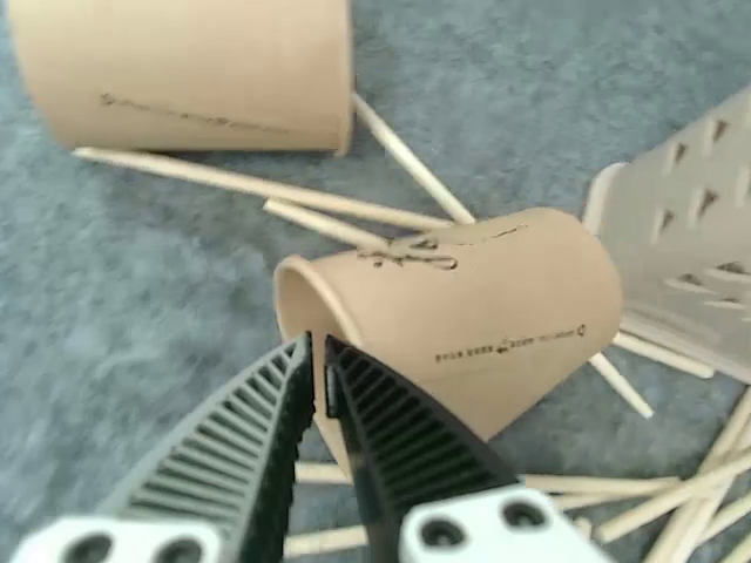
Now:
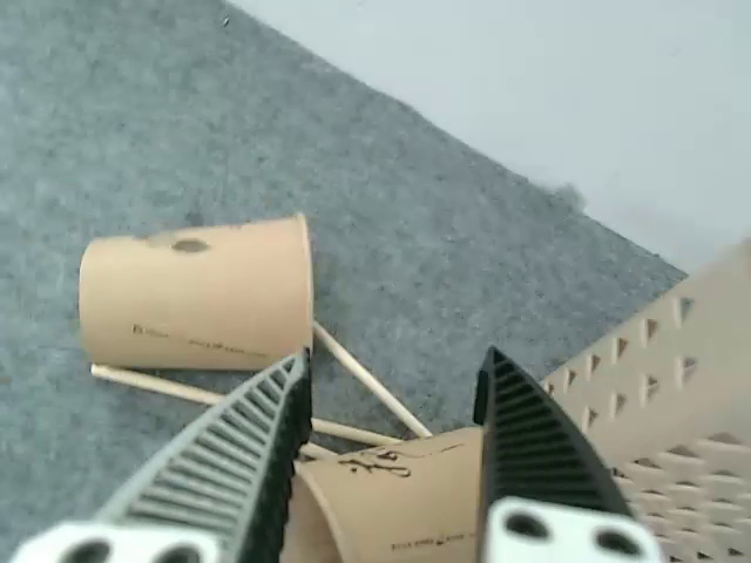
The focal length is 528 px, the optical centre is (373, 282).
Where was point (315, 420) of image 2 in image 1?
[361, 205]
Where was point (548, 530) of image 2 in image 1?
on the gripper
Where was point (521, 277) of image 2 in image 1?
[635, 8]
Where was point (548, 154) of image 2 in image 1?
out of view
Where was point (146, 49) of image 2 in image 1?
out of view
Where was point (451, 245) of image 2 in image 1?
out of view
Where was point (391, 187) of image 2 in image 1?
out of view
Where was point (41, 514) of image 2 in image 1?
[41, 321]
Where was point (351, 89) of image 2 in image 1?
out of view
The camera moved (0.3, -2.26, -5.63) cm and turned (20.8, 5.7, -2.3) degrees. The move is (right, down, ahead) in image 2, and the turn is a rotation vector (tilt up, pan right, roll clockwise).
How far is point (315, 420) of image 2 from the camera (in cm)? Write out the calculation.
Match in image 1: (361, 205)
Lens distortion: small
Corrected for the turn = (361, 205) rotated by (-20.8, -5.7, 2.3) degrees = (306, 398)
Parallax in y = 398 - 420 = -22 px
Pixels from centre = 398 - 282 = 116 px
Depth = (focal length · move down - pixels from centre · move ahead) / parallax = (528 · (-2.26) - 116 · (-5.63)) / (-22) = (-1193.28 - (-653.08)) / (-22) = -540.2 / (-22) = 24.6 cm
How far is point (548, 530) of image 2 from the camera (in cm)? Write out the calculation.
Match in image 1: it moves with the camera, so can't triangulate
Depth ≈ 7.4 cm
